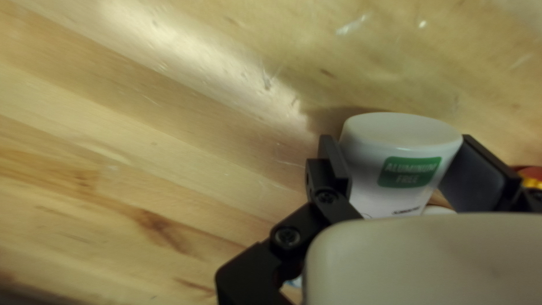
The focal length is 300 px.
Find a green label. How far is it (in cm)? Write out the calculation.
Position in the image: (407, 172)
Edges: (381, 172), (435, 172)
Size in pixels = 435 - 381 = 54 px
Physical size ≈ 2.5 cm
Distance = focal length × physical size / size in pixels = 300 × 2.5 / 54 = 13.9 cm
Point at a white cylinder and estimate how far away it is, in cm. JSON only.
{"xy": [399, 146], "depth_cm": 12.8}
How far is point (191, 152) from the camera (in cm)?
19.1
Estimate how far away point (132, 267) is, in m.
0.263
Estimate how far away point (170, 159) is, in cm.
19.5
